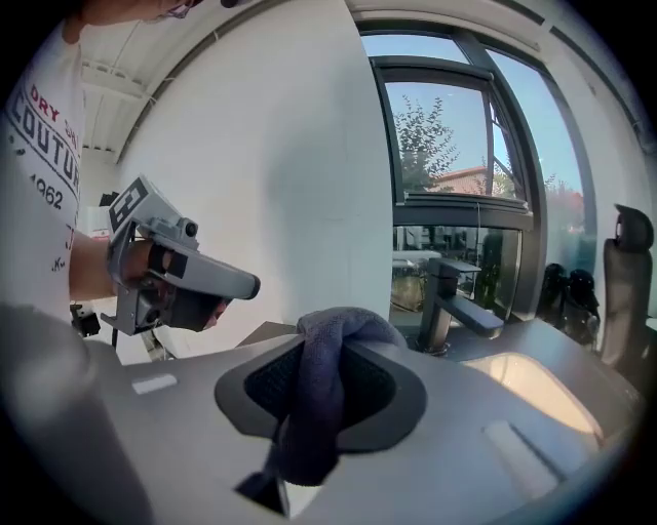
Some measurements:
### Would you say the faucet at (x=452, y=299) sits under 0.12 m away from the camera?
no

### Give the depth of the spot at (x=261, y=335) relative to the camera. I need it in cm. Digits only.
35.0

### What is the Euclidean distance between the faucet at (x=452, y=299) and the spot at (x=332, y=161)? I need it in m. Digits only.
0.382

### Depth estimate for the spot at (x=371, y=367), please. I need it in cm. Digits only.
6.9

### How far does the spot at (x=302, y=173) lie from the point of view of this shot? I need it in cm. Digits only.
36.5

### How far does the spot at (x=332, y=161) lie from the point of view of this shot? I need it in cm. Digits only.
33.8

